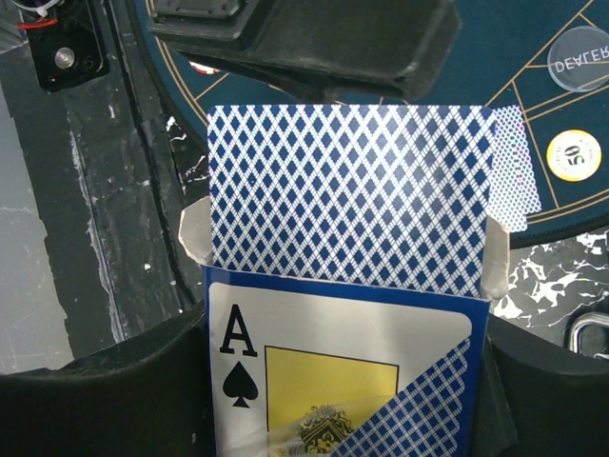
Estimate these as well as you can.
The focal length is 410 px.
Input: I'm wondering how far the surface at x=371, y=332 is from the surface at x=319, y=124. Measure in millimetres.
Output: Close to 44 millimetres.
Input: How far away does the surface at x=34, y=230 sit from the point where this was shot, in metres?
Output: It's roughly 0.42 metres from the lens.
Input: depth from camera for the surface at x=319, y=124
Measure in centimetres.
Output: Maybe 8 centimetres.
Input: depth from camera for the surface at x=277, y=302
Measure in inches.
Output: The depth is 4 inches.
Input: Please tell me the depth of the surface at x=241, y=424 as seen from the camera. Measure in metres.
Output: 0.10 metres.
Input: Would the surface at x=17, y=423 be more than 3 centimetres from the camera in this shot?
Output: yes
